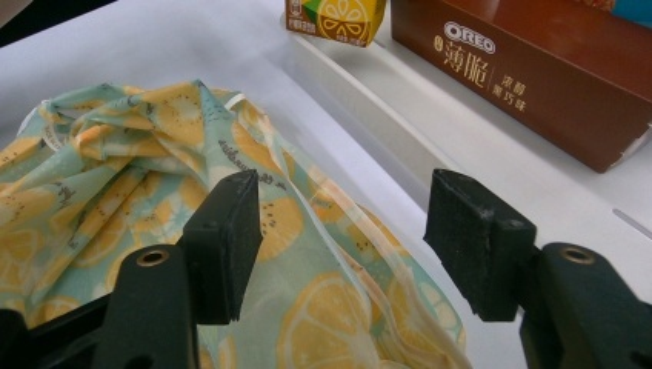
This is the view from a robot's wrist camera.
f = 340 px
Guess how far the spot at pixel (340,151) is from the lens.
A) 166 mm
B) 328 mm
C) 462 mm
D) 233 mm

D) 233 mm

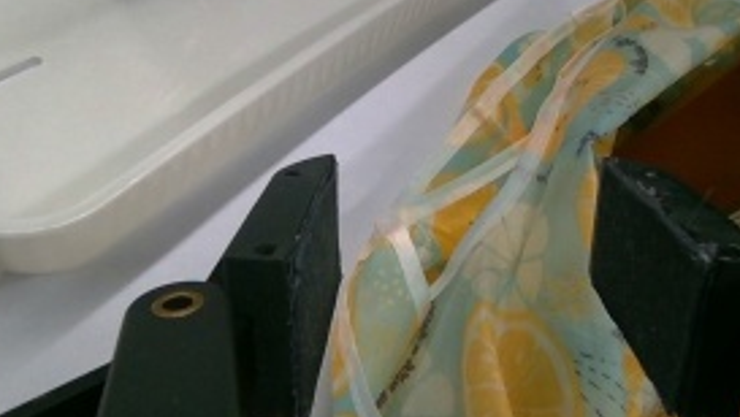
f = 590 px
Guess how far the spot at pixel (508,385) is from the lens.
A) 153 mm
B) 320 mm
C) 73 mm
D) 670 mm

A) 153 mm

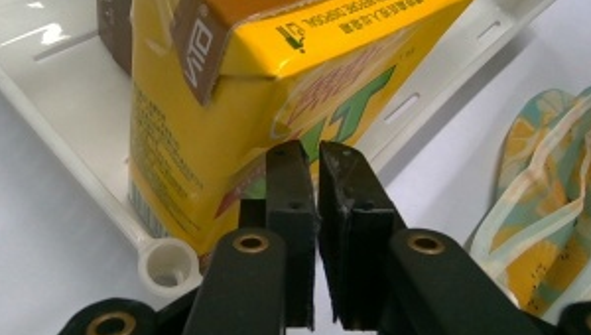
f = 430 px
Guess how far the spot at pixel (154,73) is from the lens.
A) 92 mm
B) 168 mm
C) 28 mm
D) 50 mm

A) 92 mm

